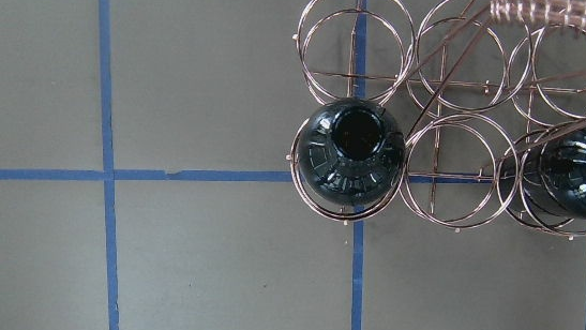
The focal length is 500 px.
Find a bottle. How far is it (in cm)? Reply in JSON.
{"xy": [356, 160], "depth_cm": 23.2}
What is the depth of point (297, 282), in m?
0.50
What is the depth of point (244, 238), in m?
0.49
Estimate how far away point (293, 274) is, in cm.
49.6
